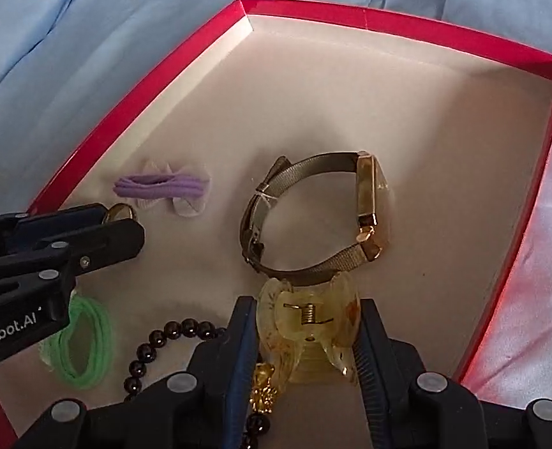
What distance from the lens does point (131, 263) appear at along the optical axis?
0.591ft

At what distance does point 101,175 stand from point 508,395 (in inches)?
8.85

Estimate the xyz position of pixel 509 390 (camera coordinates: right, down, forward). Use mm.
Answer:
(75, 56, 104)

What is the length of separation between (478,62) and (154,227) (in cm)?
18.3

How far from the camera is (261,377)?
0.411 feet

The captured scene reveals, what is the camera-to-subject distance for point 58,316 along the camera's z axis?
10.7 cm

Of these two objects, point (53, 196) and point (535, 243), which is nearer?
point (535, 243)

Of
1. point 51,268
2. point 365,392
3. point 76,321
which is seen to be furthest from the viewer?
point 76,321

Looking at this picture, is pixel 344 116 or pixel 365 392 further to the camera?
pixel 344 116

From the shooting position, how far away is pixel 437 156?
15.8 cm

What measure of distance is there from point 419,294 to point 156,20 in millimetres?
370

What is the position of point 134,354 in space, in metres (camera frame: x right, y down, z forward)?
(-0.061, 0.055, 0.154)

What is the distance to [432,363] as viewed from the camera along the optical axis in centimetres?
11.6

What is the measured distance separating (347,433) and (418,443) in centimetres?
5.4

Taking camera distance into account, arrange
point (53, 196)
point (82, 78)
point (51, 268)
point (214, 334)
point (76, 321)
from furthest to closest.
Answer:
point (82, 78)
point (53, 196)
point (76, 321)
point (214, 334)
point (51, 268)

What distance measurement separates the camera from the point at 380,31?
7.61 inches

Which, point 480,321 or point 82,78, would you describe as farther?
point 82,78

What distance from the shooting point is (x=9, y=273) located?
0.366 feet

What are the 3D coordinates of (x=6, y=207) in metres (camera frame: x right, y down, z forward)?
(-0.228, -0.011, 0.275)

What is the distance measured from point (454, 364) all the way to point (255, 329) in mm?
65

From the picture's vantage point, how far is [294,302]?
12.0 centimetres

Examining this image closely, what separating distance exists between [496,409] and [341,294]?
57mm

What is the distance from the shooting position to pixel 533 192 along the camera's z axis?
110 millimetres
